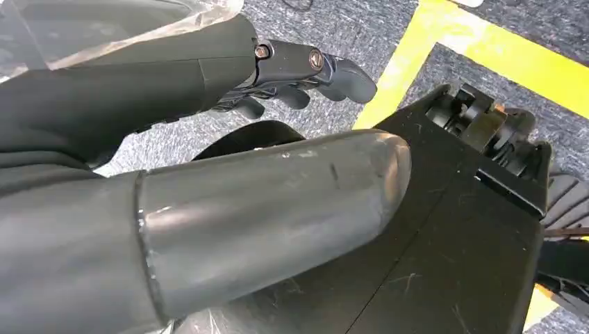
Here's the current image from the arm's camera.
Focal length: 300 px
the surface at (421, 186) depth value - 14.0cm.
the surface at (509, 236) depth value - 13.0cm.
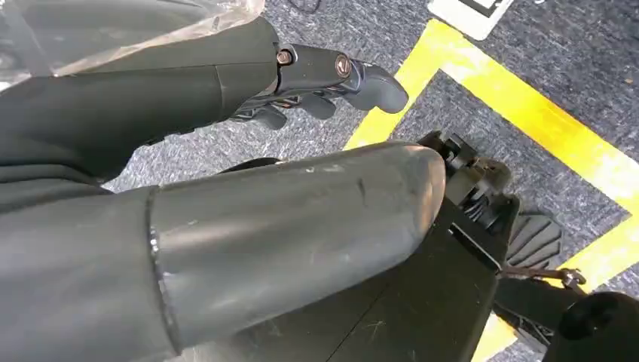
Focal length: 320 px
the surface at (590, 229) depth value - 59.1cm.
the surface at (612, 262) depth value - 58.8cm.
